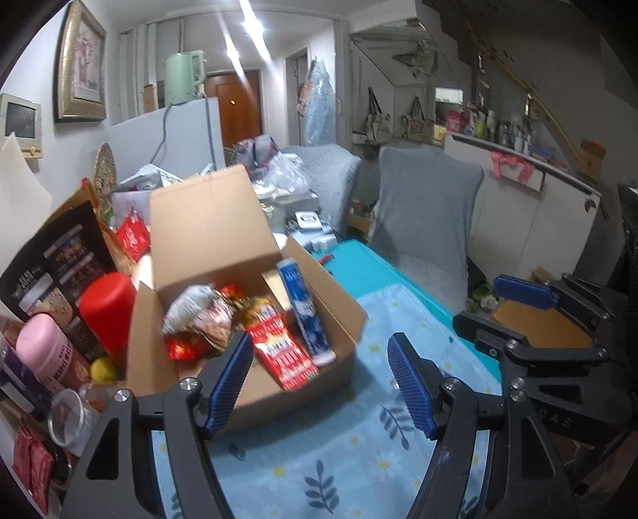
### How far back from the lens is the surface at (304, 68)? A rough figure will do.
approximately 2330 millimeters

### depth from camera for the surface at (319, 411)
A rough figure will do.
approximately 275 millimeters

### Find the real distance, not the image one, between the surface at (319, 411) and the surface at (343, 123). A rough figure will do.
approximately 2049 millimeters

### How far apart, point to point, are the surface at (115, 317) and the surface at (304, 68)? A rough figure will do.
approximately 3356 millimeters

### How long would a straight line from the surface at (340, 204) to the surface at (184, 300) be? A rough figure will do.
approximately 541 millimeters

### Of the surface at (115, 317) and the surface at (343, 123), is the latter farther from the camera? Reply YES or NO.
YES

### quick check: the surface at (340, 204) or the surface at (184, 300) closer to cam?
the surface at (184, 300)

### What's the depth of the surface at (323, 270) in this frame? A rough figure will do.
approximately 318 millimeters

